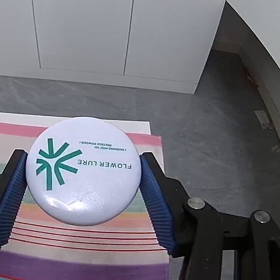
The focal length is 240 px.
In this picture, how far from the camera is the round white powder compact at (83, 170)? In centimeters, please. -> It's 10.8 cm away.
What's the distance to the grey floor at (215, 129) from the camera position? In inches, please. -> About 50.4 in from the camera.
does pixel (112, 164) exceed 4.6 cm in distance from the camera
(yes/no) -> Yes
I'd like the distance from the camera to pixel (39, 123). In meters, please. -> That's 0.554 m.
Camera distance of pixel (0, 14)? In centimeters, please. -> Pixel (0, 14) sits about 90.4 cm away.
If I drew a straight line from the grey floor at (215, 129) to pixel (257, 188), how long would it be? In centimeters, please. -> Just about 40.5 cm.
